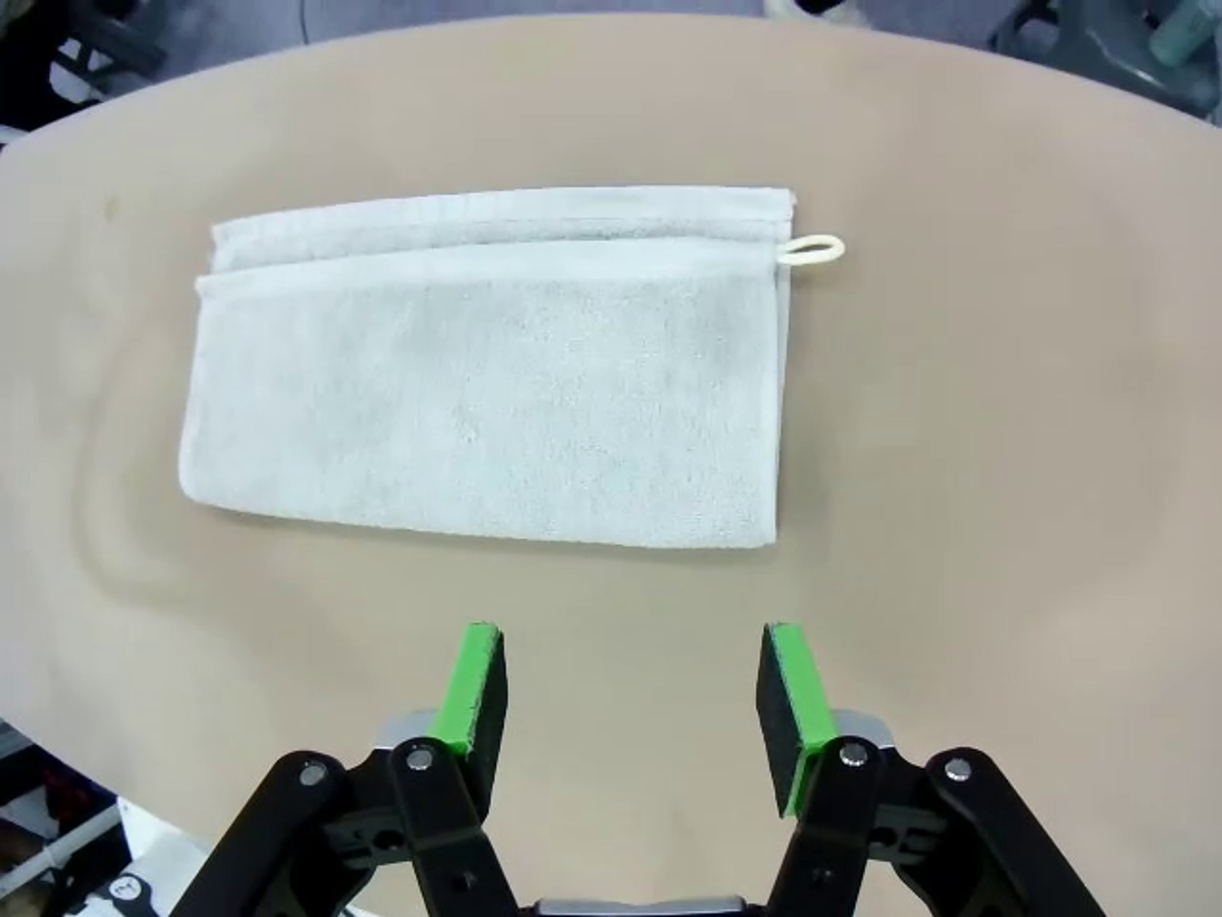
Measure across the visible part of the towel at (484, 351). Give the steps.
Actual size ≈ 18.5 cm
Edge pixels: (478, 534), (491, 194)
Size in pixels = √((491 - 478)² + (534 - 194)²) = 340 px
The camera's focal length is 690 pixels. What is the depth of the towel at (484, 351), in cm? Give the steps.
Depth = focal length × actual size / size in pixels = 690 × 18.5 / 340 = 37.5 cm
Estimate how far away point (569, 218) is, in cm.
34.8
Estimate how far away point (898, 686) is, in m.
0.333
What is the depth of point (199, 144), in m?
0.390
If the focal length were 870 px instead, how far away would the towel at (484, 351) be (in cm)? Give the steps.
Depth = focal length × actual size / size in pixels = 870 × 18.5 / 340 = 47.3 cm
